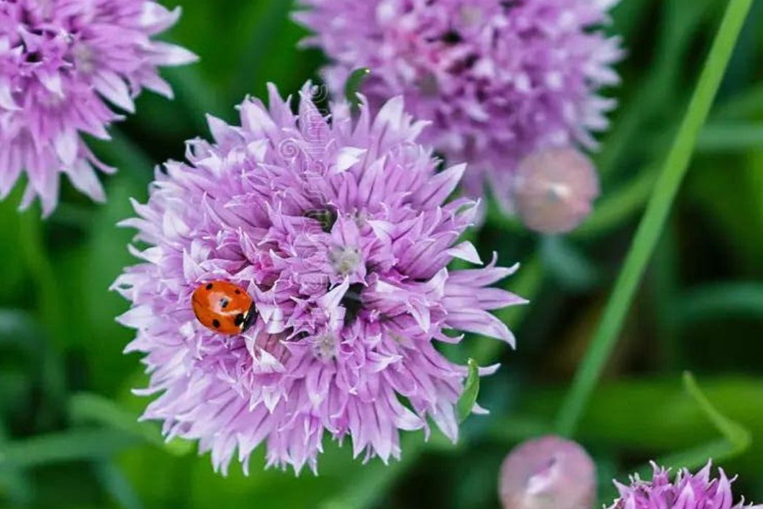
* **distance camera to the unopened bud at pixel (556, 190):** 8 inches
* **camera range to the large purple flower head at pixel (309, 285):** 7 inches
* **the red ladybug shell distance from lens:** 7 inches
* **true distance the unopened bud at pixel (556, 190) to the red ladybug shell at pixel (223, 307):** 2 inches
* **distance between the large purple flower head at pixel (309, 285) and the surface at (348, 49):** 2 inches
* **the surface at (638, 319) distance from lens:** 11 inches
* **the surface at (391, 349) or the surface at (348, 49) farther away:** the surface at (348, 49)
